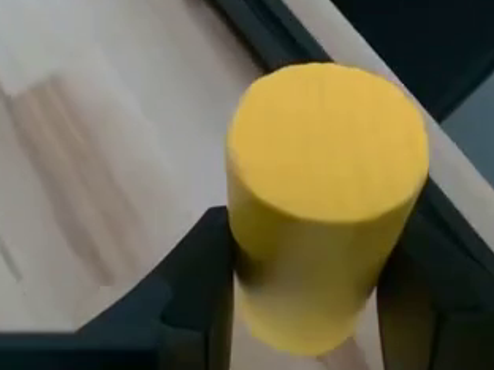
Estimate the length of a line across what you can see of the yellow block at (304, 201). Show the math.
Physical size ≈ 2.8 cm
Edges: (226, 164), (395, 244)
Size in the image = √((395 − 226)² + (244 − 164)²) = 187 px
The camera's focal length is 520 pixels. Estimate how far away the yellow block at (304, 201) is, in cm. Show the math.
Distance from the camera = focal length × physical size / size in the image = 520 × 2.8 / 187 = 7.8 cm
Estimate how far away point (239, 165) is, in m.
0.074
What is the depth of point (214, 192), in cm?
20.5
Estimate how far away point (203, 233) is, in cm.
9.1
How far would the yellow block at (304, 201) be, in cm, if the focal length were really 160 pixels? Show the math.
Distance from the camera = focal length × physical size / size in the image = 160 × 2.8 / 187 = 2.4 cm
